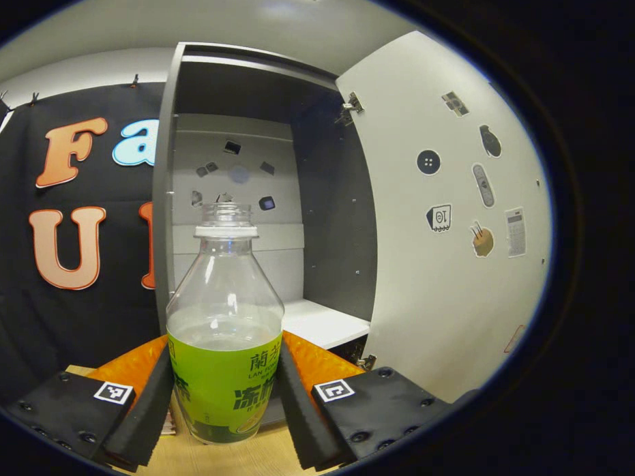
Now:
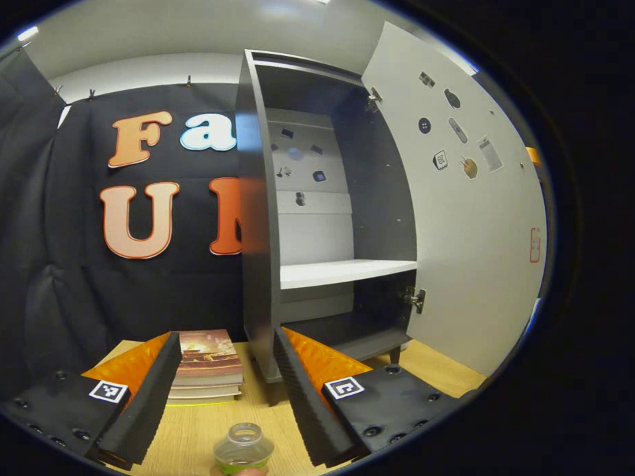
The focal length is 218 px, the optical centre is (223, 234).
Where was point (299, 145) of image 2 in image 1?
[245, 163]
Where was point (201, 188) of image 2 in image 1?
[131, 214]
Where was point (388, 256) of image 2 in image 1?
[340, 306]
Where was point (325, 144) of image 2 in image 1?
[280, 161]
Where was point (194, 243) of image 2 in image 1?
[123, 275]
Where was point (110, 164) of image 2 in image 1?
[38, 183]
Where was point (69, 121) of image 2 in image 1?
[8, 129]
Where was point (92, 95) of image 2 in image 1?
[34, 99]
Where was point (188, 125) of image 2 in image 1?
[124, 135]
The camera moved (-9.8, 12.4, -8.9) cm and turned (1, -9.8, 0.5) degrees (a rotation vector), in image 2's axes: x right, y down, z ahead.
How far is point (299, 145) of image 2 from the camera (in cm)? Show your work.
Match in image 1: (245, 163)
Lens distortion: too large to triangulate
Depth ≈ 64.3 cm
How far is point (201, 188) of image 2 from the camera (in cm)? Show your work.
Match in image 1: (131, 214)
Lens distortion: too large to triangulate
Depth ≈ 75.0 cm
